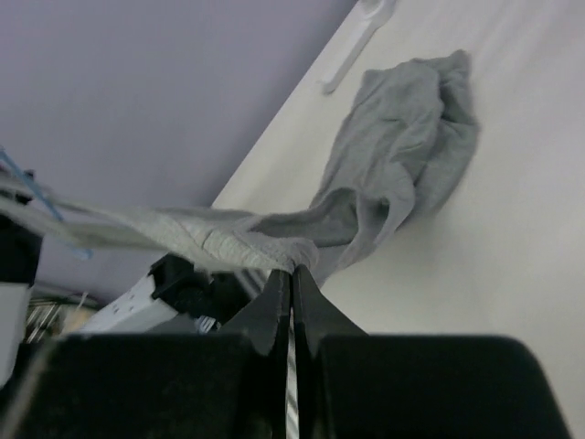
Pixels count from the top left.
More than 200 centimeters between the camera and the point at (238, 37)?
No
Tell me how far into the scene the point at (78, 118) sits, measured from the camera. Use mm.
633 millimeters
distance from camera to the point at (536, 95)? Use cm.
41.9 centimeters
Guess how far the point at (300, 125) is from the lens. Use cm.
71.1 centimeters
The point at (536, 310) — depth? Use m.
0.332 meters
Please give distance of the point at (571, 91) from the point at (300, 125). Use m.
0.438 meters
